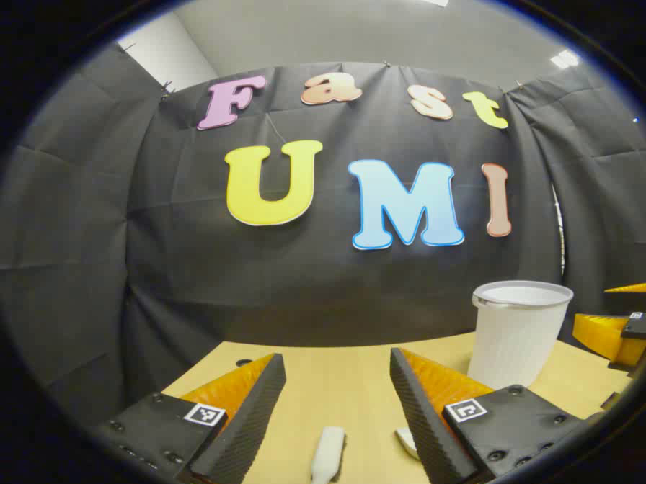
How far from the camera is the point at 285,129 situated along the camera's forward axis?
73.2 cm

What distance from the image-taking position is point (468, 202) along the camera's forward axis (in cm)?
67.3

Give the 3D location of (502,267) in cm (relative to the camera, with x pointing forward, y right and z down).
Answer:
(65.1, 65.6, 10.0)

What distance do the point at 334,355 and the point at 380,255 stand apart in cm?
37.8

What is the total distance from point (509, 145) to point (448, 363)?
1.027m

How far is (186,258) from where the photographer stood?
697mm

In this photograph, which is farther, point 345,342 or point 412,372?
point 345,342

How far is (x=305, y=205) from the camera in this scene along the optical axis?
2.291 feet

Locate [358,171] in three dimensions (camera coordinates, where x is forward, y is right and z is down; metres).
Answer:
(0.693, 0.111, -0.256)

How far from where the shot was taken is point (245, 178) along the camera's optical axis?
713 millimetres

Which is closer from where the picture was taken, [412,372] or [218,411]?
[218,411]

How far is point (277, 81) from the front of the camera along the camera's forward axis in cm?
76.5

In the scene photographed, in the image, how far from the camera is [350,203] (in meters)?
0.694

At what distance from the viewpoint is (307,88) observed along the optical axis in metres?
0.755

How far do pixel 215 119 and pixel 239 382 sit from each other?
3.443 ft

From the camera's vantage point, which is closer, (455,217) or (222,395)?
(222,395)

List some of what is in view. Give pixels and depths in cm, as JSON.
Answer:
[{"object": "wooden desktop", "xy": [342, 377], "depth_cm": 49.6}]

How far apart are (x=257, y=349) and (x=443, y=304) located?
0.638 m
